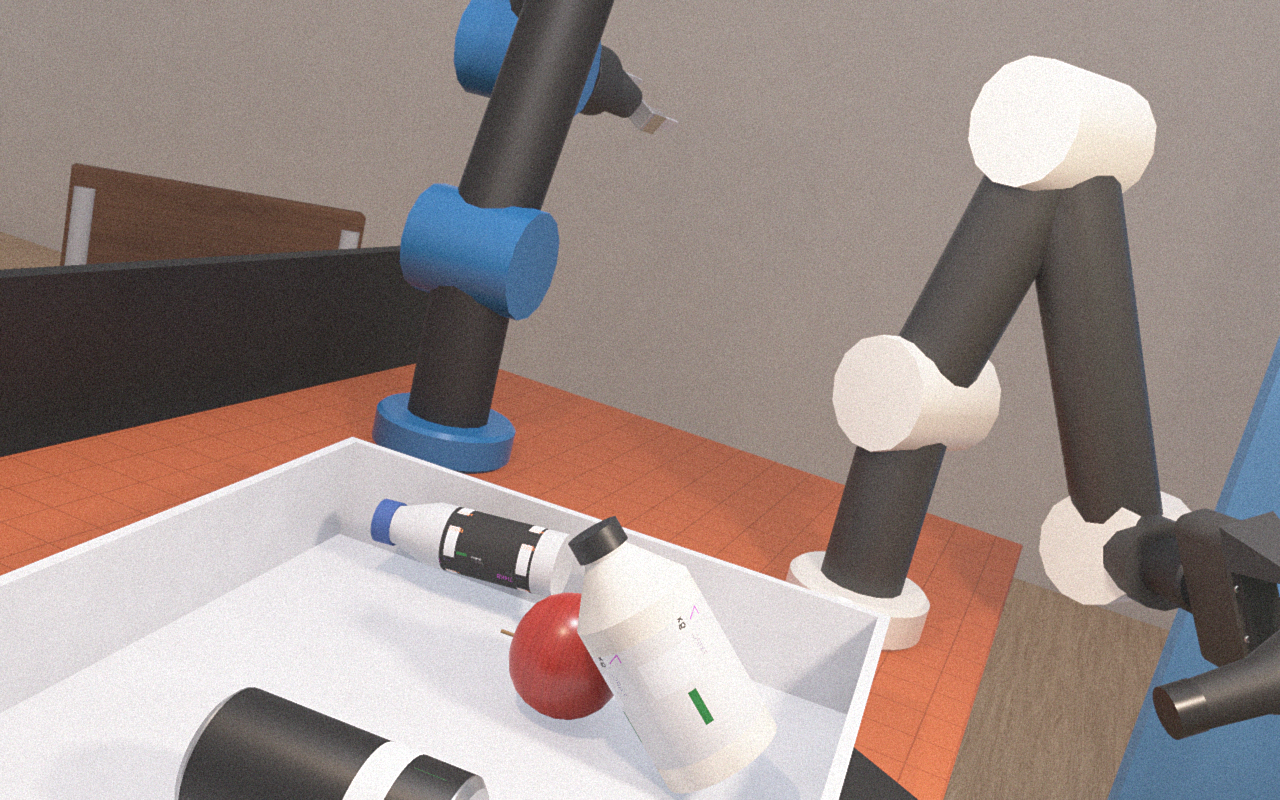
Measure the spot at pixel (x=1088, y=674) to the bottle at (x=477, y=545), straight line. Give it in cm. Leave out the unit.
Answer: 266.6
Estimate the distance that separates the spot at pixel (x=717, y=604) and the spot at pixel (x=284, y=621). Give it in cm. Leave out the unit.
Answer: 27.9
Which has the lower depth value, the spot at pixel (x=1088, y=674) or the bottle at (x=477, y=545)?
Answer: bottle at (x=477, y=545)
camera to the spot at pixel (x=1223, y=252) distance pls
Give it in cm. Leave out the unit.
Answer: 336.2
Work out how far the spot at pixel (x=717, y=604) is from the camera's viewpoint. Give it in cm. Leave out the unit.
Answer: 82.8
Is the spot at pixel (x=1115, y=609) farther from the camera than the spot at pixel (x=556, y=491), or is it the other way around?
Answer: spot at pixel (x=1115, y=609)
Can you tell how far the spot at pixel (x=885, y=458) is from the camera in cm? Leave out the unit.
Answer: 92.1
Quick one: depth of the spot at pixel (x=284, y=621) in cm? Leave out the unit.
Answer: 75.8
